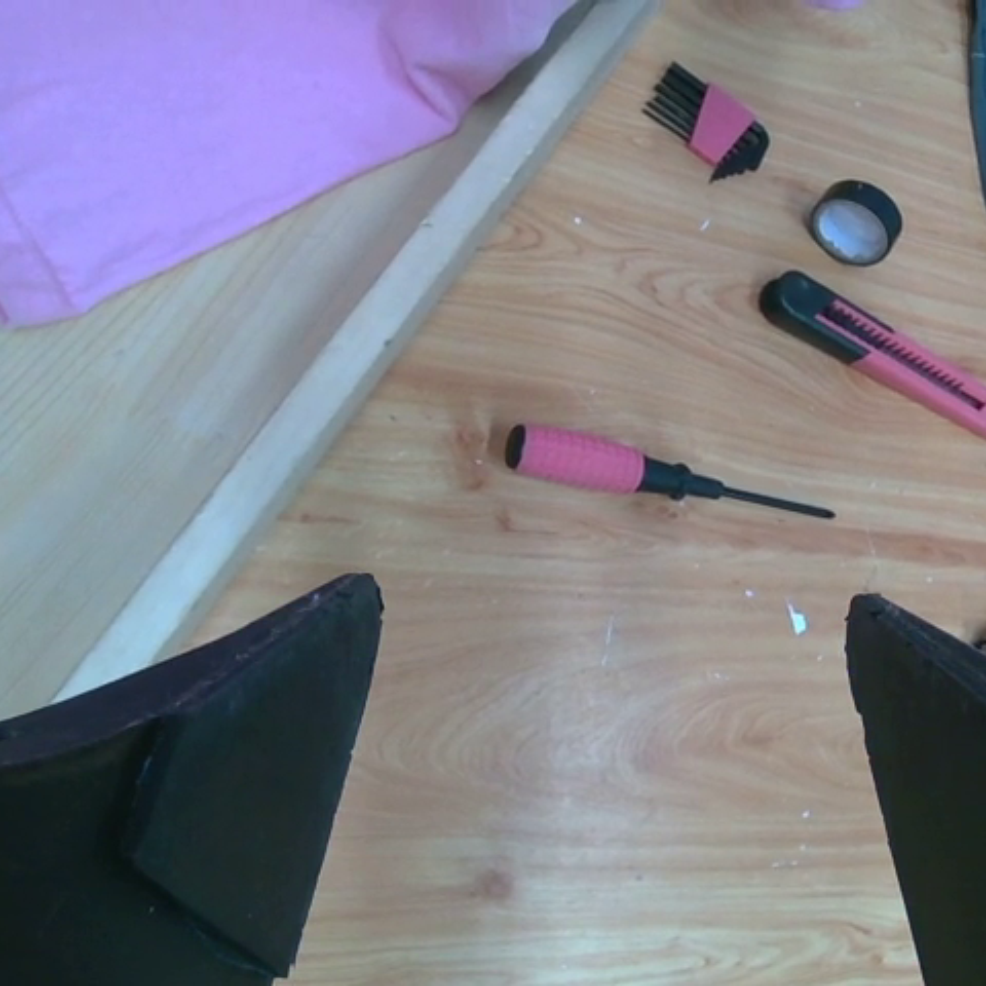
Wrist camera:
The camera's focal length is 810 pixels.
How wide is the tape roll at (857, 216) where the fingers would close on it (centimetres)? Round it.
4 cm

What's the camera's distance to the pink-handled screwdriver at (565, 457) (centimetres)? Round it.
32 cm

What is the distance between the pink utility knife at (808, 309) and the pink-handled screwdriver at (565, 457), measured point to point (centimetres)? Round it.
14 cm

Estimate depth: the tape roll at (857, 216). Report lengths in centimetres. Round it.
38 cm

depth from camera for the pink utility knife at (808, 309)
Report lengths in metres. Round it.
0.38 m

